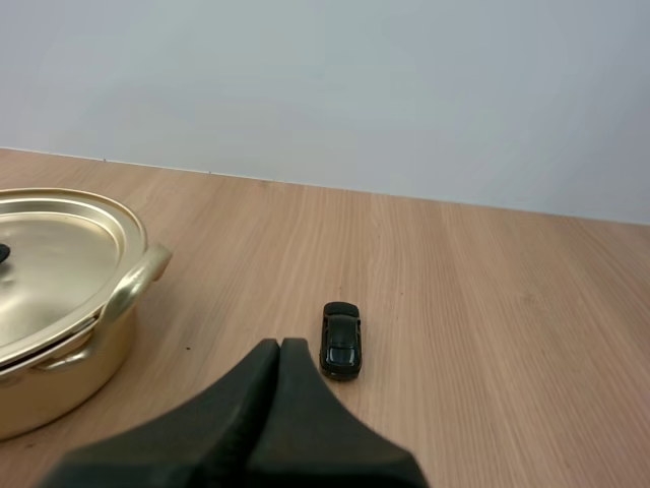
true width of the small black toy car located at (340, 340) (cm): 2.6
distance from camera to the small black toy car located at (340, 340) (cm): 26.0
